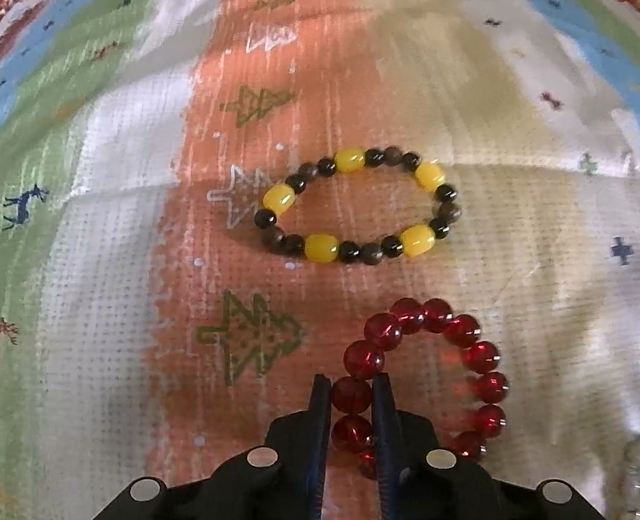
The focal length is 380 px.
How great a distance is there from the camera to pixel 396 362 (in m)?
0.140

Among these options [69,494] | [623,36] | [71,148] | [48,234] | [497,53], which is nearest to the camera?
[69,494]

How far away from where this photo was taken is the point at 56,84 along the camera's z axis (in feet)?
0.748

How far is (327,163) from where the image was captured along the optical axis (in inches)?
7.00

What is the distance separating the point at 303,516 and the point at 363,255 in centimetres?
11.2

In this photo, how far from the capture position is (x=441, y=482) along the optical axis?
2.61 inches

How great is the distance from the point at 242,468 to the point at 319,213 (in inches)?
4.75

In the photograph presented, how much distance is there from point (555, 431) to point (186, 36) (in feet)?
1.102

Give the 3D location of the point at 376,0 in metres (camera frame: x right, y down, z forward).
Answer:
(0.043, -0.224, 0.269)

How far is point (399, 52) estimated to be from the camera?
9.03 inches

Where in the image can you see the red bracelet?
(427, 379)

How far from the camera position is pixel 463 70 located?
0.221m

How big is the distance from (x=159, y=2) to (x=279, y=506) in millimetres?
391

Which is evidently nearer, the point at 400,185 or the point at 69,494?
the point at 69,494

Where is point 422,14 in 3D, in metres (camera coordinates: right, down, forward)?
(0.080, -0.207, 0.260)

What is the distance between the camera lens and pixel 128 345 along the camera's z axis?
5.51 inches

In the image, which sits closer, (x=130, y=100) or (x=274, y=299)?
(x=274, y=299)

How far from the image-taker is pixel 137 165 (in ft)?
0.602
